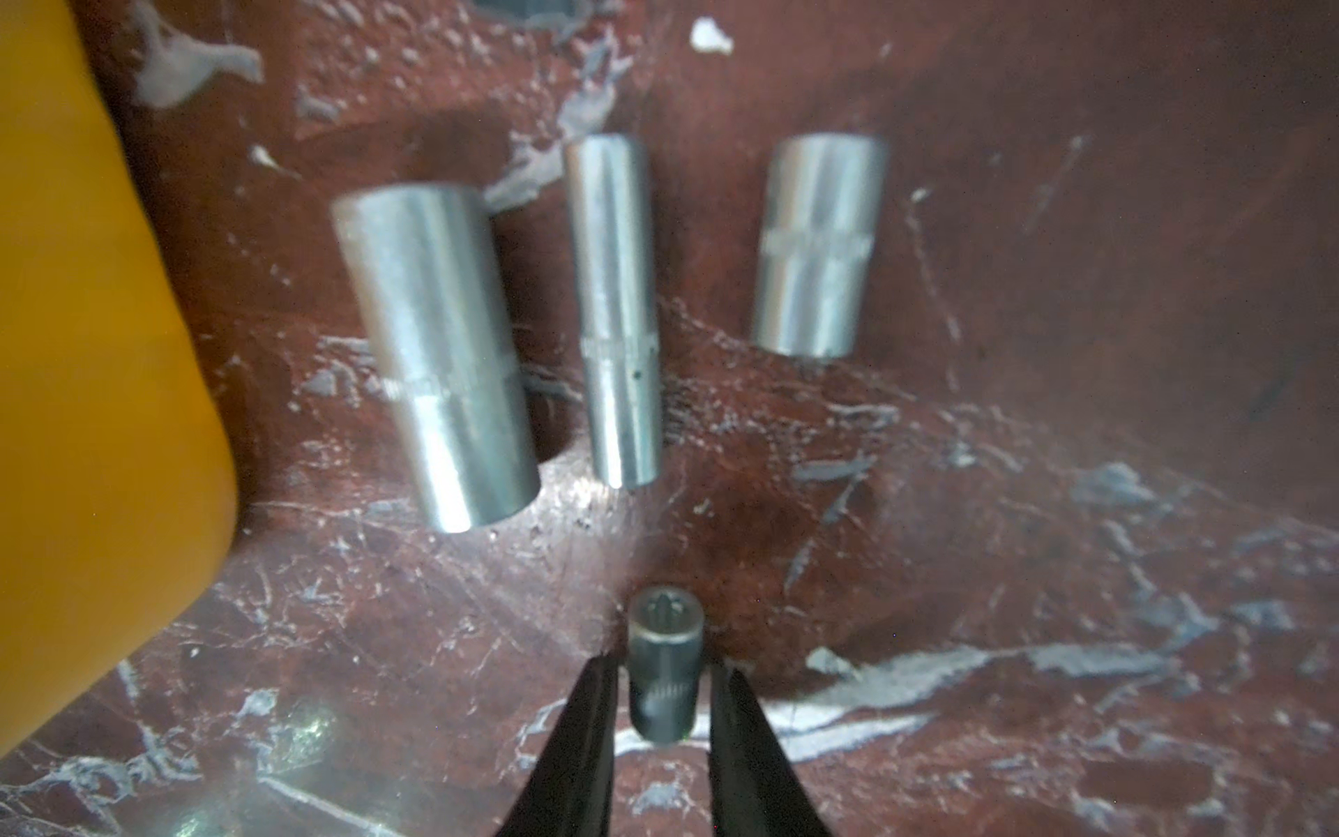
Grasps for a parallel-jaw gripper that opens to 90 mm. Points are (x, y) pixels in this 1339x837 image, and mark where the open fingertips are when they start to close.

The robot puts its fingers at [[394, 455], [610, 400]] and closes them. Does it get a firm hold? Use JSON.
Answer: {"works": true}

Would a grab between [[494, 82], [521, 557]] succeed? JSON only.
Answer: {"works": true}

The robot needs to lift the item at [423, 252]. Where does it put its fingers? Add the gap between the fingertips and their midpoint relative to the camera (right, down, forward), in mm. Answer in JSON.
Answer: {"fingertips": [[370, 363], [592, 346]], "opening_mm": 41, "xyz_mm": [-31, -9, 79]}

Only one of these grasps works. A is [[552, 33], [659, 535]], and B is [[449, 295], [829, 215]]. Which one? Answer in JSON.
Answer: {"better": "A", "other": "blocked"}

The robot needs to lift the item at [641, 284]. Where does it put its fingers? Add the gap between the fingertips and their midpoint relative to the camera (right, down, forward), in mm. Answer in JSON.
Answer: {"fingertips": [[570, 73], [669, 510]], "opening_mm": 65, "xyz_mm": [-5, -14, 75]}

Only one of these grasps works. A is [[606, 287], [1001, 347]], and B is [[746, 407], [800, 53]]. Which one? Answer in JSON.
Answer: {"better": "B", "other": "blocked"}

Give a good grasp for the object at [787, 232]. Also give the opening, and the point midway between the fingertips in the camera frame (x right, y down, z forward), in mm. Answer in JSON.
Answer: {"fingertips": [[700, 241], [918, 269]], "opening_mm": 31, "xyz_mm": [21, -21, 67]}

